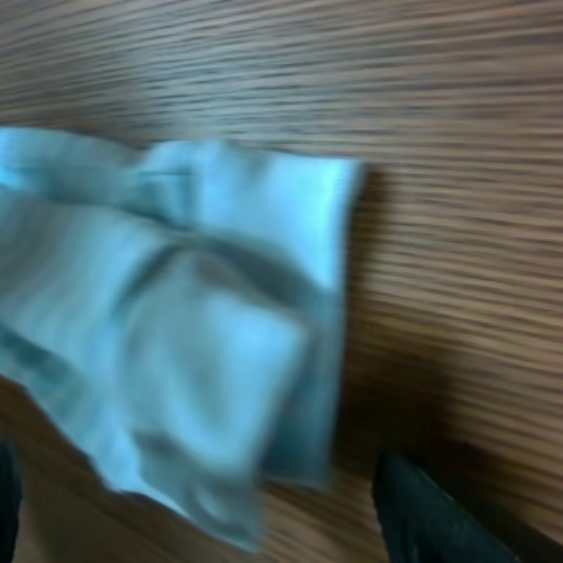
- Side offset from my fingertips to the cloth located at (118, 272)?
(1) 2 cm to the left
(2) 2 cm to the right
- 1
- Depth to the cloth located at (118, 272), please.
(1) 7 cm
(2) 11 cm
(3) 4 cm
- 2
